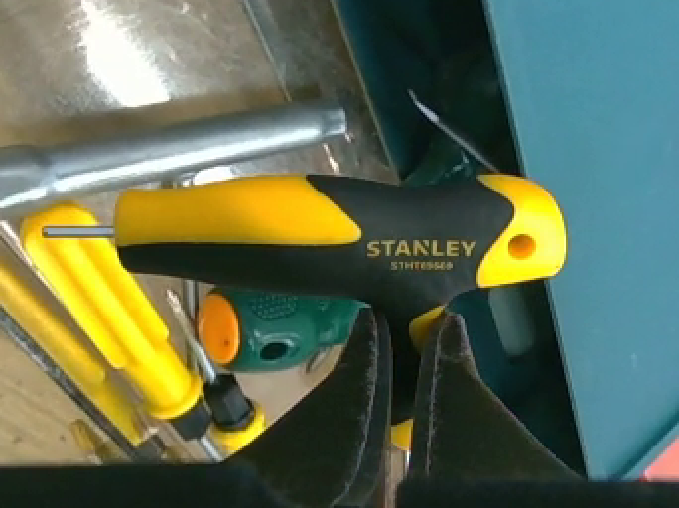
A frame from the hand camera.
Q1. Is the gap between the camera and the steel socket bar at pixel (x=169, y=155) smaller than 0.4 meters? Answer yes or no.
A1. yes

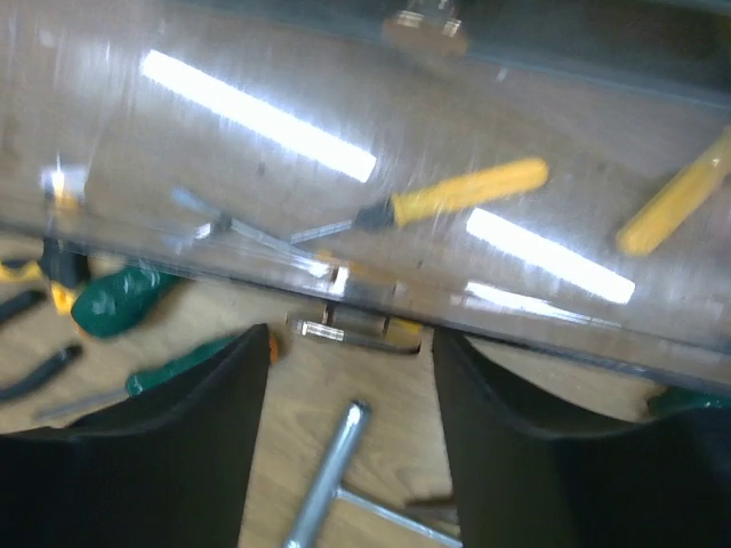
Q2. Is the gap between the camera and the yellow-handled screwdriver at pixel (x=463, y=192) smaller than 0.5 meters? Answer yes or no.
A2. yes

